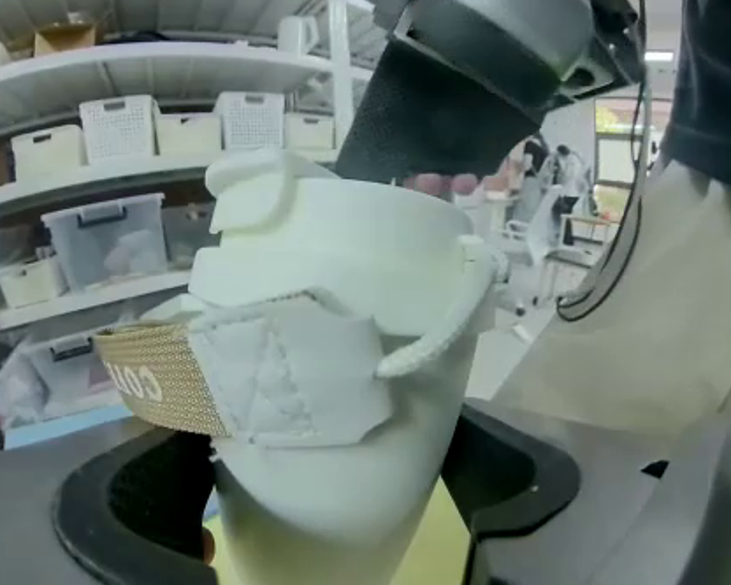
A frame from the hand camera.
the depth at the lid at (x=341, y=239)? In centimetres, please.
6.2cm

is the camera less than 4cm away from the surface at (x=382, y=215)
no

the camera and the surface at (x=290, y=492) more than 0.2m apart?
no

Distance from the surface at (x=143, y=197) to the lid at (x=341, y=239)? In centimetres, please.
99.1cm

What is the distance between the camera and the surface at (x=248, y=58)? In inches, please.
29.2in

